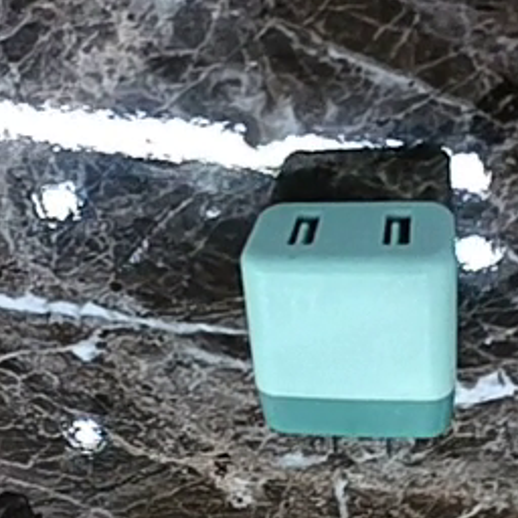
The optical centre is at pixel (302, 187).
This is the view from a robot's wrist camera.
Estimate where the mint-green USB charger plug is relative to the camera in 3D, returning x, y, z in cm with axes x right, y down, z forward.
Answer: [0.9, 1.7, 12.3]
